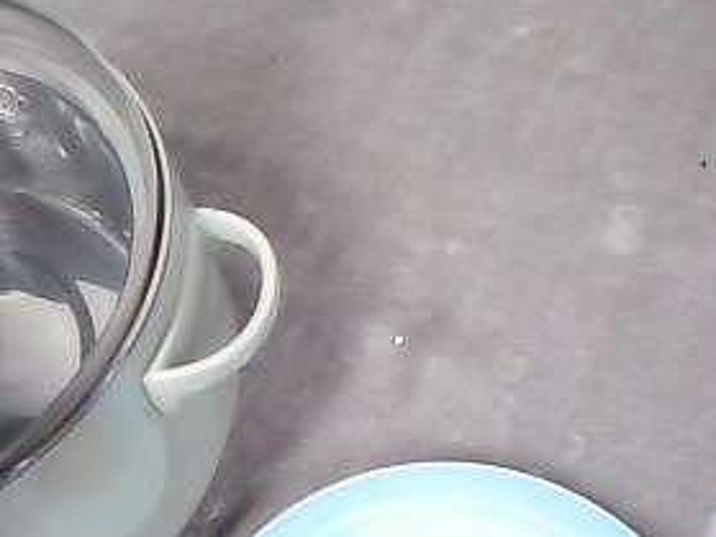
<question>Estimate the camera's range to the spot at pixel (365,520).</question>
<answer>45.0 centimeters</answer>
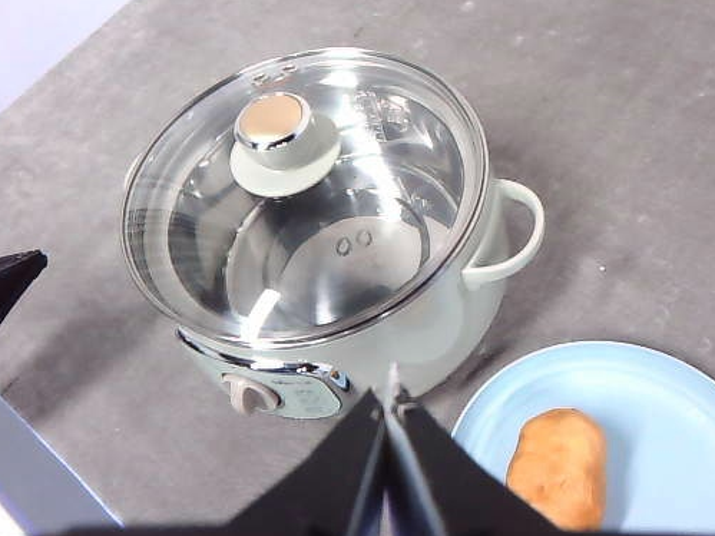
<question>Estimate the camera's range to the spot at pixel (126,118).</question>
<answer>73.3 centimeters</answer>
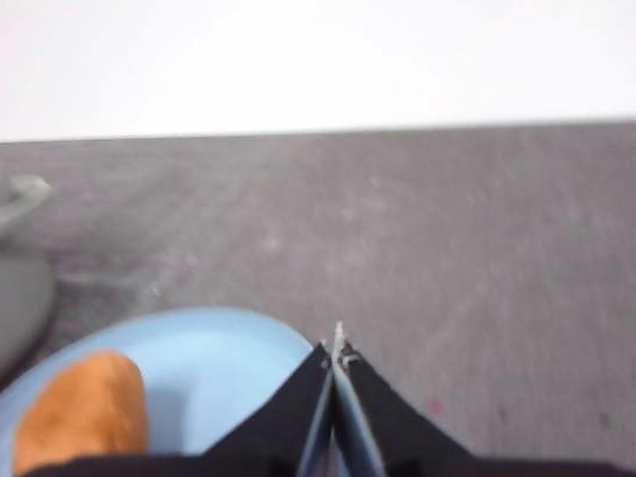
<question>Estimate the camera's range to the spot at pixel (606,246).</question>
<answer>42.8 centimeters</answer>
